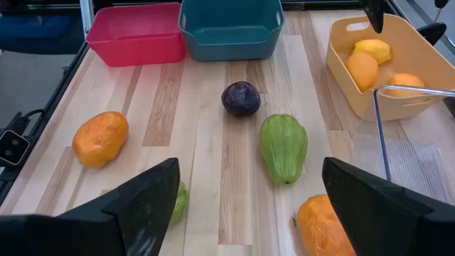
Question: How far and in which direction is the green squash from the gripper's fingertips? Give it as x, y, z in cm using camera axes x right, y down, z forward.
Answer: [6.3, 0.4, 21.3]

